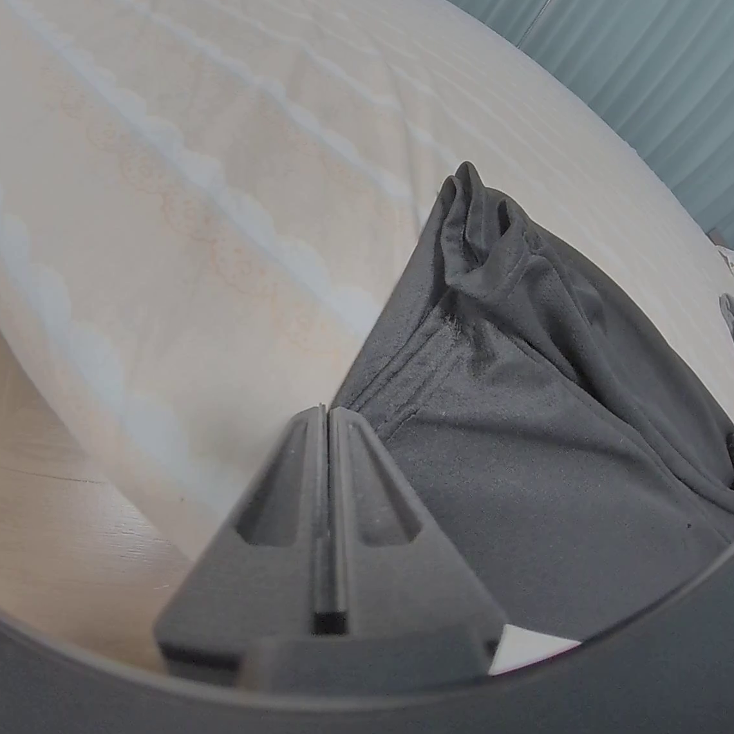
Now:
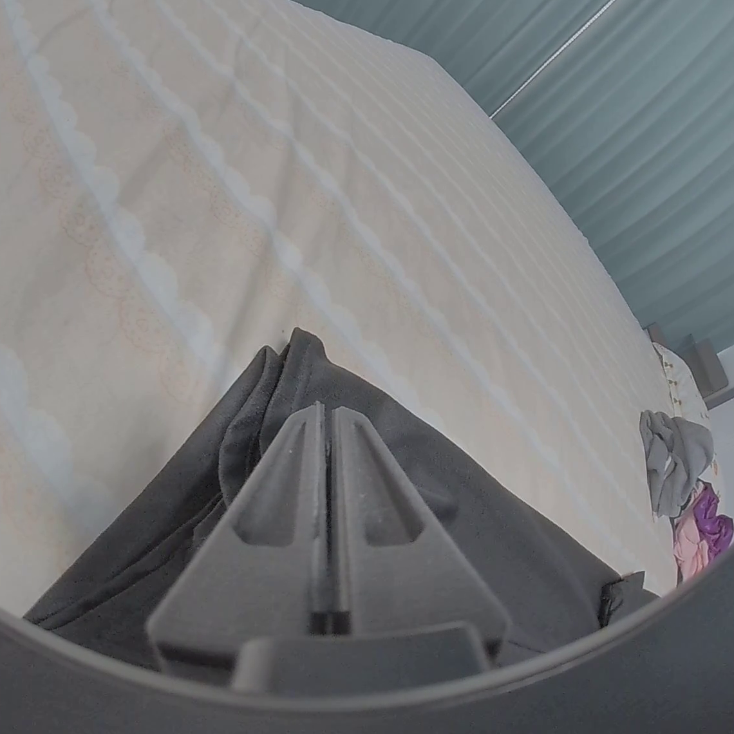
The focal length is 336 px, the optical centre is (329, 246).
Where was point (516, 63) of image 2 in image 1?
out of view
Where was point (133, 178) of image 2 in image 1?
[286, 83]
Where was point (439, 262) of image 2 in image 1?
[523, 148]
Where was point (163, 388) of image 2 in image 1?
[375, 216]
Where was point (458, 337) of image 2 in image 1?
[558, 201]
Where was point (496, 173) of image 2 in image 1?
[539, 89]
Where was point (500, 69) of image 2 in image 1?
out of view
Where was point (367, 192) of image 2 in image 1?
[451, 97]
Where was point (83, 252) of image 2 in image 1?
[275, 128]
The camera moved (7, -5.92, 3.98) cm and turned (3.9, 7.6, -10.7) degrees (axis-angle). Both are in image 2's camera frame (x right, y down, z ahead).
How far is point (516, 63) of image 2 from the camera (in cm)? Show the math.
Match in image 1: out of view, so can't triangulate
Depth ≈ 125.6 cm
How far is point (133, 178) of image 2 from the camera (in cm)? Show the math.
Match in image 1: (286, 83)
Lens distortion: too large to triangulate
Depth ≈ 16.4 cm
